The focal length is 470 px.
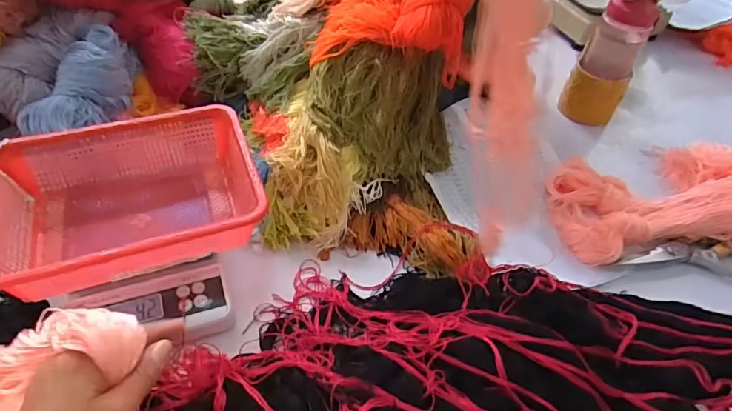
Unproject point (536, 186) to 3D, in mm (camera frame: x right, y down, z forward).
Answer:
(223, -24, 617)

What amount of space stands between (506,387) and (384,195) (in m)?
0.246

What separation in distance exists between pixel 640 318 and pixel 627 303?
0.85 inches

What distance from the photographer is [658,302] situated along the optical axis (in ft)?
1.683

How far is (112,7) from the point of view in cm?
61.7

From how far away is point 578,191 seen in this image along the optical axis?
23.76 inches

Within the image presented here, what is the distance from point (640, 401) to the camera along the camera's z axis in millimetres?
425

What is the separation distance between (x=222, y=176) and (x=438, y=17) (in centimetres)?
30.5

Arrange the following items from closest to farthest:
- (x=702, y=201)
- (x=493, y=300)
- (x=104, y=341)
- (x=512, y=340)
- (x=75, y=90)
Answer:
1. (x=104, y=341)
2. (x=512, y=340)
3. (x=493, y=300)
4. (x=75, y=90)
5. (x=702, y=201)

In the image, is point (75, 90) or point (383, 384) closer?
point (383, 384)

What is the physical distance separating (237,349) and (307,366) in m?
0.081

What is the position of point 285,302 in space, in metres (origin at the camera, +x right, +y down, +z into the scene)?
(-0.084, 0.102, 0.486)

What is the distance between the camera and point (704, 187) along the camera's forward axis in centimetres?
62.2

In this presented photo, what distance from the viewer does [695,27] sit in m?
0.979

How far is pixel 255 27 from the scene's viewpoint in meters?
0.660

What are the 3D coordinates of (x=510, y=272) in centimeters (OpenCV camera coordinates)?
(15.0, 7.0, 49.3)

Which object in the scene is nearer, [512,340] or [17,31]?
[512,340]

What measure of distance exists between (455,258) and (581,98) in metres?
0.398

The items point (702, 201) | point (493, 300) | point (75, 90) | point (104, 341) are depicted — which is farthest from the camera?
point (702, 201)

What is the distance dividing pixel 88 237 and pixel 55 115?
0.151m

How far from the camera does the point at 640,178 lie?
70.1cm

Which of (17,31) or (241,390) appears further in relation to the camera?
(17,31)

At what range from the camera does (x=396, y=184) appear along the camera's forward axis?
567 mm
